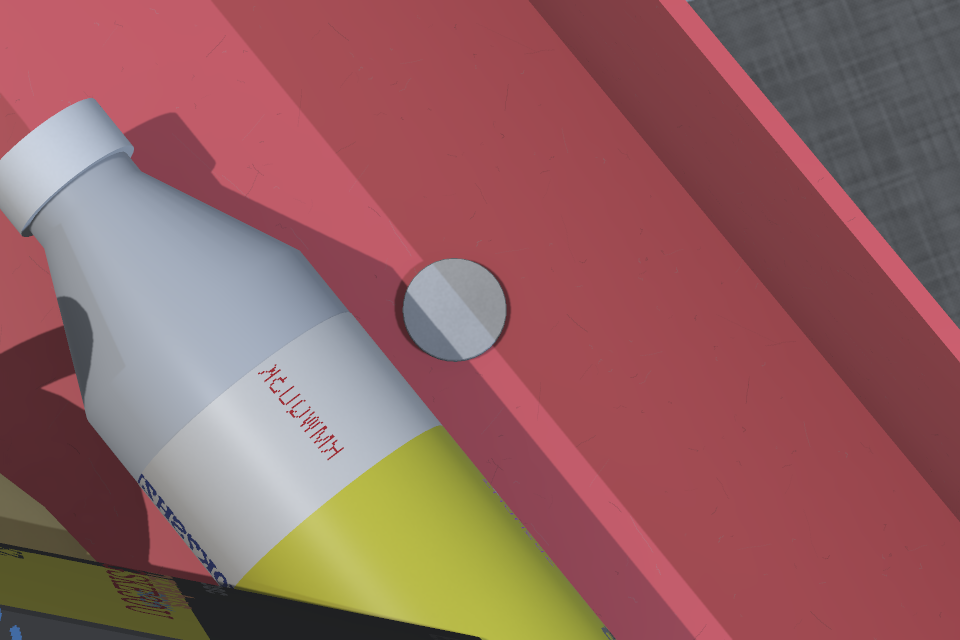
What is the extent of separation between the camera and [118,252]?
2.949 feet

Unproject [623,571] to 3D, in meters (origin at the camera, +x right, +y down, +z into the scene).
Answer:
(0.031, 0.054, 0.937)

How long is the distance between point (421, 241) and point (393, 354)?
2.5cm

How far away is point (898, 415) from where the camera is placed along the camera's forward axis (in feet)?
3.008

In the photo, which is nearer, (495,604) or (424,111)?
(495,604)

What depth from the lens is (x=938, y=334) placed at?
2.716ft

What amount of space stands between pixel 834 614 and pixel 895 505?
0.027 metres

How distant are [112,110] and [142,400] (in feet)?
0.287

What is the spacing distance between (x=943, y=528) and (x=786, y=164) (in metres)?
0.131

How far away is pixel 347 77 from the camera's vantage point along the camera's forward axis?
3.128 feet

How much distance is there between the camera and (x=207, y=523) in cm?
89.2

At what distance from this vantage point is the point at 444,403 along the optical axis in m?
0.943

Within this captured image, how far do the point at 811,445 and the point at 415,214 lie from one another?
3.90 inches

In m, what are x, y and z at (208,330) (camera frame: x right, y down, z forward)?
(-0.055, 0.002, 0.887)

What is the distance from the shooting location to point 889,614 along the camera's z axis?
937 mm

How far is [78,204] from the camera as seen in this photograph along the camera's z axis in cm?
90.7

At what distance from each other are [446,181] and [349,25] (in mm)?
41

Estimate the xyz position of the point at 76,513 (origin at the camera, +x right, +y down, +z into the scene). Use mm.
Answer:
(-86, 41, 938)

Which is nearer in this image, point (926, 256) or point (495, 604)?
point (495, 604)

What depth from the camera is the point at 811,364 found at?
945mm
